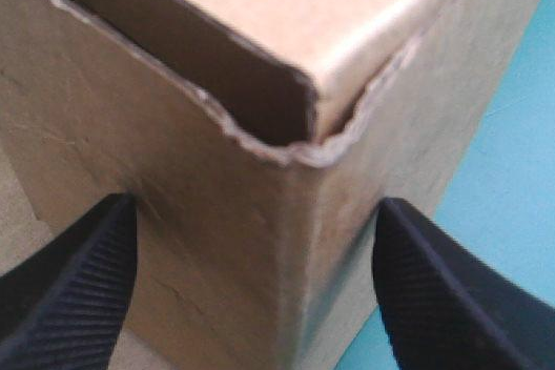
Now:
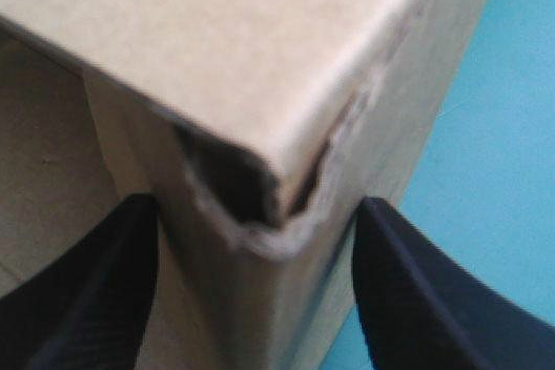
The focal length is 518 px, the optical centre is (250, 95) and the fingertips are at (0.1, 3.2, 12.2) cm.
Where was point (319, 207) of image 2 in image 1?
[353, 132]
